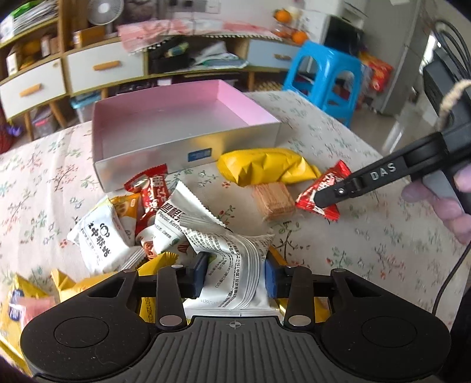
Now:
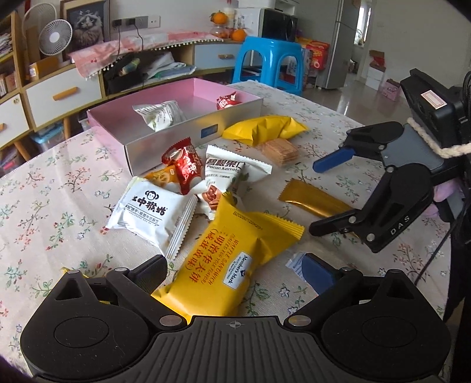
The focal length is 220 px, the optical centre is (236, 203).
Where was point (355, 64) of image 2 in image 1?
[416, 94]
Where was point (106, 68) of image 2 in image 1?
[152, 47]
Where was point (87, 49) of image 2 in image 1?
[137, 24]
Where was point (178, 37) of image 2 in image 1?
[234, 28]
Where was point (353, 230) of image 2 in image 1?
hidden
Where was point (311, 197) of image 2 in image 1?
hidden
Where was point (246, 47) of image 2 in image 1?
[304, 52]
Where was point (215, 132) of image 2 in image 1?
[208, 156]
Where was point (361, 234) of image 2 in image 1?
hidden
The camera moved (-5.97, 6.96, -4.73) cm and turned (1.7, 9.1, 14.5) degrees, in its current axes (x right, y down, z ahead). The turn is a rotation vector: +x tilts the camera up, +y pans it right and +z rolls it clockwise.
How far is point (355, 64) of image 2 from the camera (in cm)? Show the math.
Match in image 1: (416, 94)
Lens distortion: too large to triangulate
Depth by eye ≈ 301.2 cm
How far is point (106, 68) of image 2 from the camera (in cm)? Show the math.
Match in image 1: (152, 47)
Lens distortion: too large to triangulate
Depth by eye ≈ 74.6 cm
